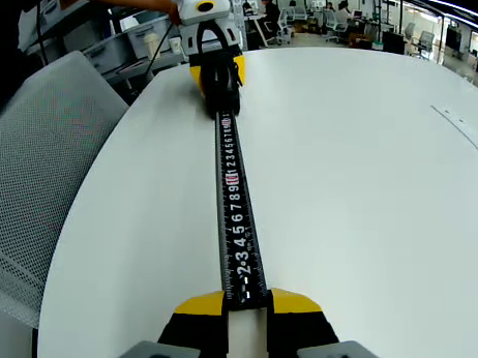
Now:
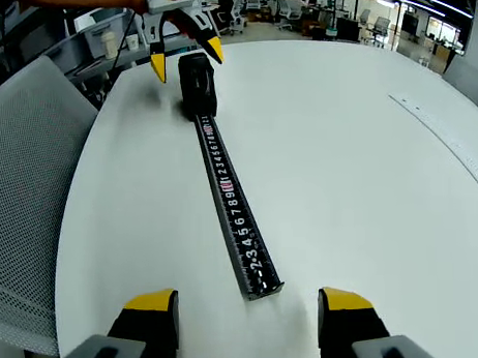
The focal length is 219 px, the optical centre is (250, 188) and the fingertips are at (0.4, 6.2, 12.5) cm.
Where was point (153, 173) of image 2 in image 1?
[164, 167]
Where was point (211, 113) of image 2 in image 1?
[233, 109]
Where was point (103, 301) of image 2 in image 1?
[98, 288]
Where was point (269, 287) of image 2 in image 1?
[253, 298]
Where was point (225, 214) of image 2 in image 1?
[222, 208]
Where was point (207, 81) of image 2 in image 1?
[228, 76]
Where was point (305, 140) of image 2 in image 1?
[333, 143]
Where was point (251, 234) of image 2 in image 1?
[247, 233]
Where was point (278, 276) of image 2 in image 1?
[266, 287]
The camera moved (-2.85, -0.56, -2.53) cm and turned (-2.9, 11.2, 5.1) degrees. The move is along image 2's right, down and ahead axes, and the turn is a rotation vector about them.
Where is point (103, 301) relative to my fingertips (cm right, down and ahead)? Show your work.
In image 1: (98, 288)
Lens distortion: too large to triangulate
Depth ≈ 13.6 cm
Right of the camera ≈ -12.3 cm
Down from the camera ≈ 9.6 cm
From the fingertips = (right, down, depth) - fingertips = (-12.3, 9.6, 13.6) - (0.4, 6.2, 12.5) = (-12.7, 3.4, 1.1) cm
Between the fingers? no
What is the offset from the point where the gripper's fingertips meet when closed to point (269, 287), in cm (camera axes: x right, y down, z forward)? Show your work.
In image 1: (253, 298)
Lens distortion: noticeable, but triangulation still works here
Corrected for the turn = (253, 298) rotated by (2.9, -11.2, -5.1) degrees = (220, 287)
Parallax in x = 220 - 269 = -49 px
Pixels from centre = 220 - 250 = -30 px
Depth = (focal length * move right - pixels from centre * move ahead) / parallax = (219 * (-2.85) - (-30) * (-2.53)) / (-49) = (-624.15 - 75.9) / (-49) = -700.05 / (-49) = 14.3 cm
Right of the camera ≈ 1.4 cm
Down from the camera ≈ 7.0 cm
From the fingertips = (right, down, depth) - fingertips = (1.4, 7.0, 14.3) - (0.4, 6.2, 12.5) = (1.0, 0.8, 1.8) cm
Between the fingers? no
